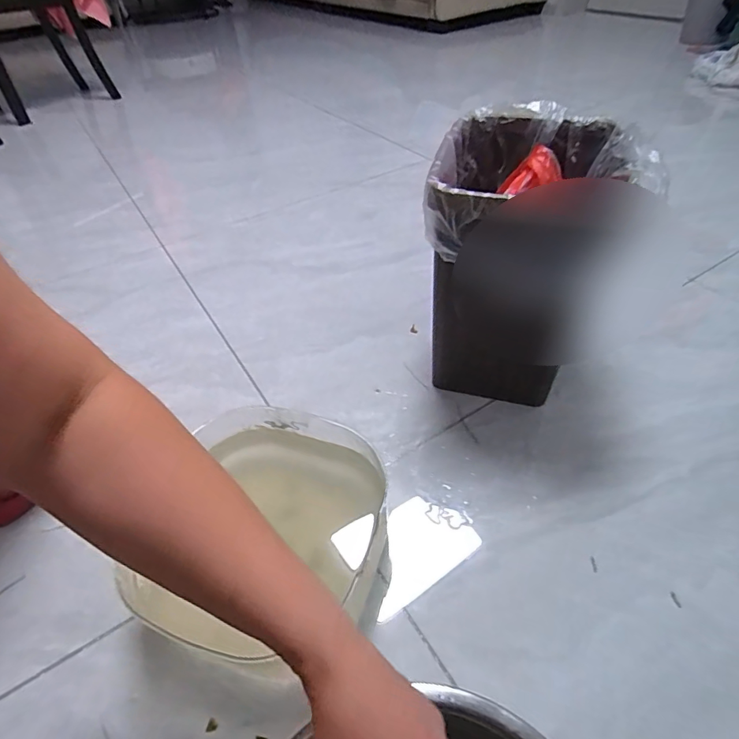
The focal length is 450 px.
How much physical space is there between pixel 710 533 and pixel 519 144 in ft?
1.812

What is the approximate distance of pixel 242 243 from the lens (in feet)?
3.502

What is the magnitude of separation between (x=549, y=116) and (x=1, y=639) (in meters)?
0.905

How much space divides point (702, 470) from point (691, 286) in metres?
0.471

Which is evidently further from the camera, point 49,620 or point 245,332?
point 245,332

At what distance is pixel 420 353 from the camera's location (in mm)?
765

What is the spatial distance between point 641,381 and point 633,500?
0.660ft

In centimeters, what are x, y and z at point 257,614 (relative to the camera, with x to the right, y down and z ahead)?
(-6.1, 13.5, 25.0)

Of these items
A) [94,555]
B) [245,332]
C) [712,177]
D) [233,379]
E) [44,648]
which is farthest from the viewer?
[712,177]

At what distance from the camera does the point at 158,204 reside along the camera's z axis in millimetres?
1842

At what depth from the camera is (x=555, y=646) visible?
0.460m

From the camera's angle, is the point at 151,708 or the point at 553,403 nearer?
the point at 151,708

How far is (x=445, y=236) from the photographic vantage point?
0.504 m

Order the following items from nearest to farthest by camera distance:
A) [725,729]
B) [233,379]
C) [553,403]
1. [725,729]
2. [553,403]
3. [233,379]

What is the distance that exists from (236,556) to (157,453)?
7.3 centimetres

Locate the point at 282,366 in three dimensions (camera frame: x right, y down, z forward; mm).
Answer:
(-146, -5, 763)

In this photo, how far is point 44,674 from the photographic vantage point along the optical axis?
46.4 centimetres

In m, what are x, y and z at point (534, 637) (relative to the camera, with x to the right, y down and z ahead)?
(0.170, 0.276, 0.468)

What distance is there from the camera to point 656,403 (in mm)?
652

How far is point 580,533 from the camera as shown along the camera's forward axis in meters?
0.538

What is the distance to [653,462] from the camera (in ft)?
1.944

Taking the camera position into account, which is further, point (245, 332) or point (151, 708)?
point (245, 332)

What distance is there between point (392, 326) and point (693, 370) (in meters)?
0.479
